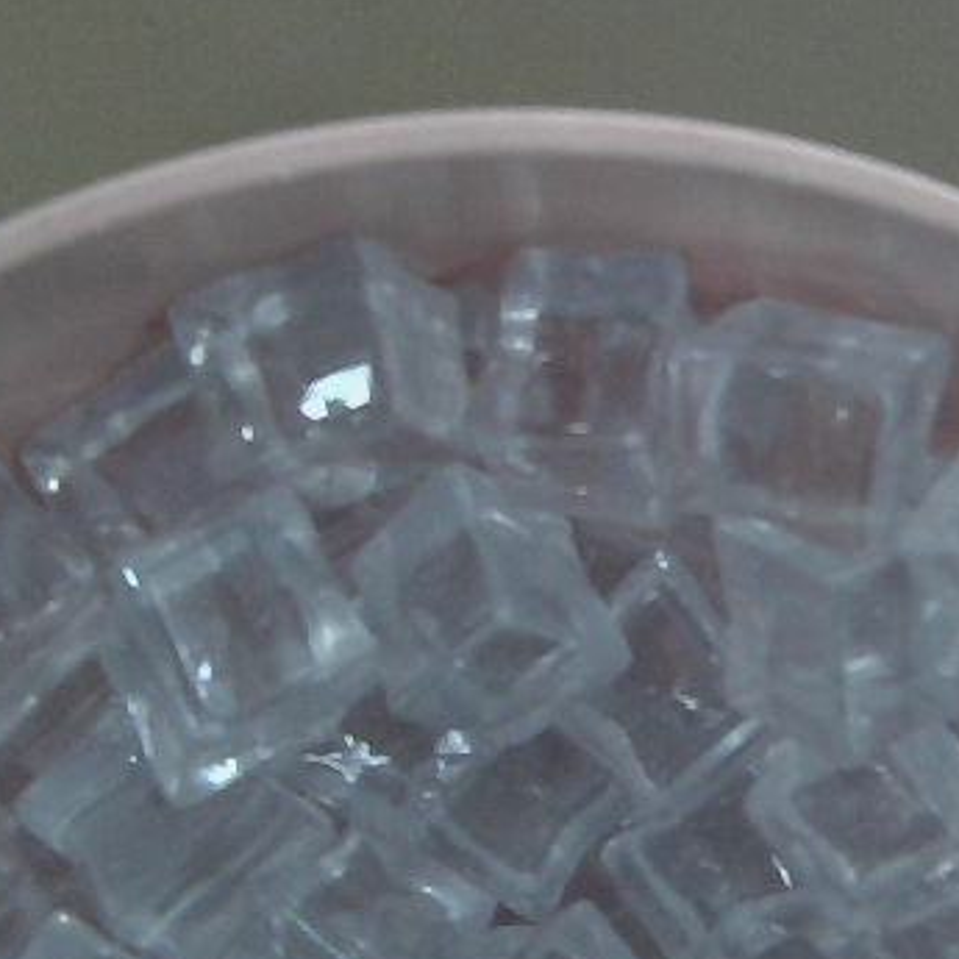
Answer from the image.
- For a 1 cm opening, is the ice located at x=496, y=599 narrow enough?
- No
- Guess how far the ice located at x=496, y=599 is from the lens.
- 5.6 in
